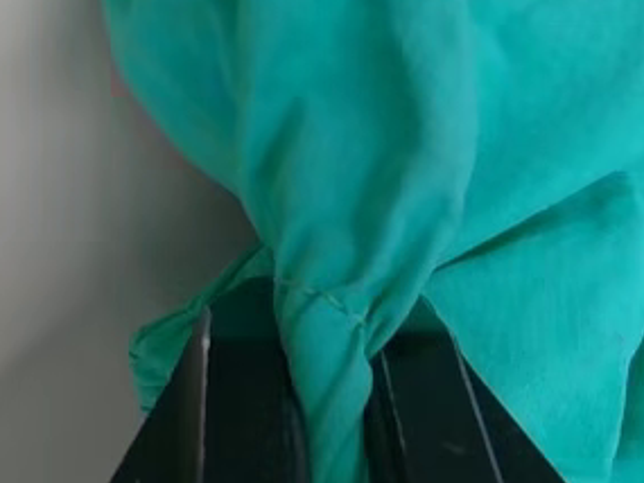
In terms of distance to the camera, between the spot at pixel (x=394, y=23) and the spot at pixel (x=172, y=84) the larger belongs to the spot at pixel (x=172, y=84).
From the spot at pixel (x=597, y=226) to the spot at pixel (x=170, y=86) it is 5.5cm.
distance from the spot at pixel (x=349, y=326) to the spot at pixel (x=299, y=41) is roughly 3.1cm
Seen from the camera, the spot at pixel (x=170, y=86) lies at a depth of 10.7cm.
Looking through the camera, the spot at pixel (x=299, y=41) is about 8.5cm away.
